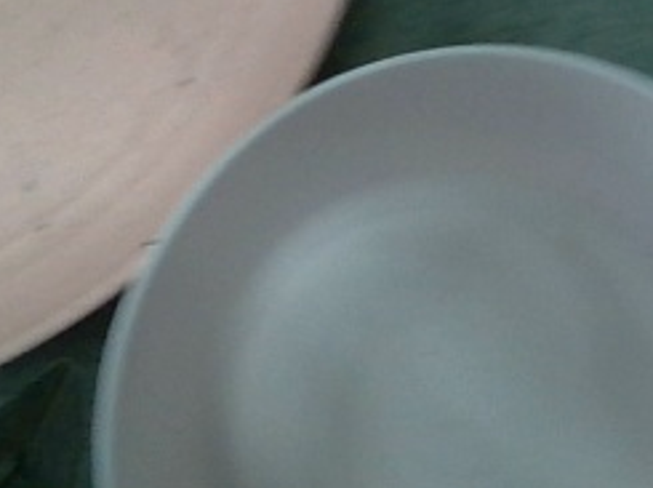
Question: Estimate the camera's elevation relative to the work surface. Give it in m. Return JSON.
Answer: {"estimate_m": 0.209}

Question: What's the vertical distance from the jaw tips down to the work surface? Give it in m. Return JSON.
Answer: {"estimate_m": 0.107}

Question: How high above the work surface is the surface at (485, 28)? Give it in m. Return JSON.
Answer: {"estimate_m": 0.000}

